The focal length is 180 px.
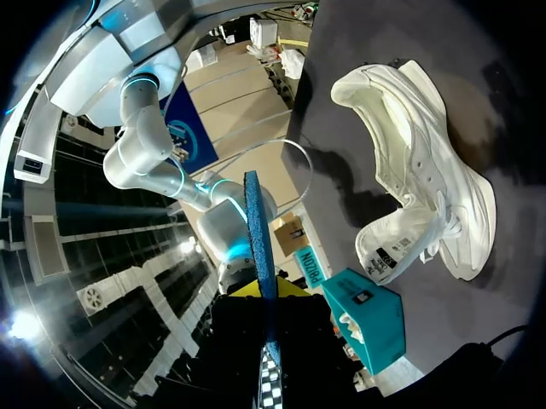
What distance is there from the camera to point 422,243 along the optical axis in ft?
0.35

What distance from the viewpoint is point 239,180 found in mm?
2122

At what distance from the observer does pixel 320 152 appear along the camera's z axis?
519mm

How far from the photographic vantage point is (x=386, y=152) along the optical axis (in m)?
0.17

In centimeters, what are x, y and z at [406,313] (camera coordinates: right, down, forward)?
(37.1, 29.0, 32.7)

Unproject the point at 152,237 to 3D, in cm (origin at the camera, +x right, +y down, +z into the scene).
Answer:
(-398.8, 95.2, 503.3)

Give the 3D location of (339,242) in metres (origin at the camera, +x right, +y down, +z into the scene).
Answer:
(0.278, 0.139, 0.699)

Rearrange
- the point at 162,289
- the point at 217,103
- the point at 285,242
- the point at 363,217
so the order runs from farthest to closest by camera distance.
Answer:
the point at 162,289 → the point at 217,103 → the point at 285,242 → the point at 363,217

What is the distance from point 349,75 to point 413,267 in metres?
0.37

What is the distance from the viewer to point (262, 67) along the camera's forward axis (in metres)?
2.14

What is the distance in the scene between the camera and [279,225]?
1759mm

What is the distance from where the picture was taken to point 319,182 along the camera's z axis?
0.64 meters

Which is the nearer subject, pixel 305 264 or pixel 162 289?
pixel 305 264

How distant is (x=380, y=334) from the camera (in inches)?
13.28

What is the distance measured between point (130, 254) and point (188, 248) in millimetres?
2607

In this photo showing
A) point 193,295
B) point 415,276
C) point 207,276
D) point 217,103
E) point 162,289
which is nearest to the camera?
point 415,276

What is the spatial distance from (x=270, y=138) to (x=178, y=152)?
113.2 centimetres

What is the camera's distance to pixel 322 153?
0.52 meters

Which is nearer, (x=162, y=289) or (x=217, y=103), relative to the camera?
(x=217, y=103)

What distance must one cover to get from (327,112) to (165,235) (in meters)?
6.75

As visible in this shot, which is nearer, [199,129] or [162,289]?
[199,129]

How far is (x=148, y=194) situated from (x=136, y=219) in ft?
3.62

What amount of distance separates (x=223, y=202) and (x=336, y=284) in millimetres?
523
